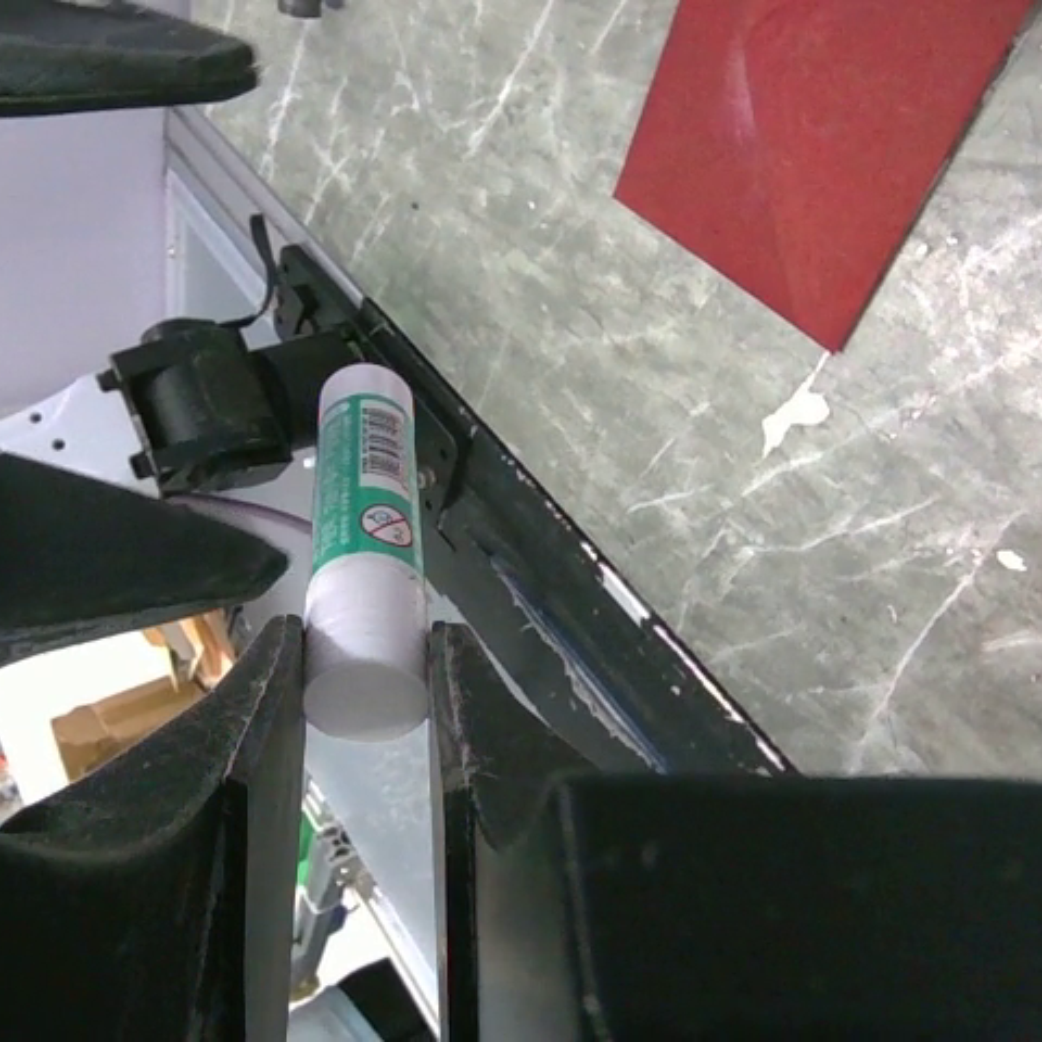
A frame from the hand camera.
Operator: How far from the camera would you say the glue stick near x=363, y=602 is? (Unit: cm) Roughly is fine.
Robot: approximately 14 centimetres
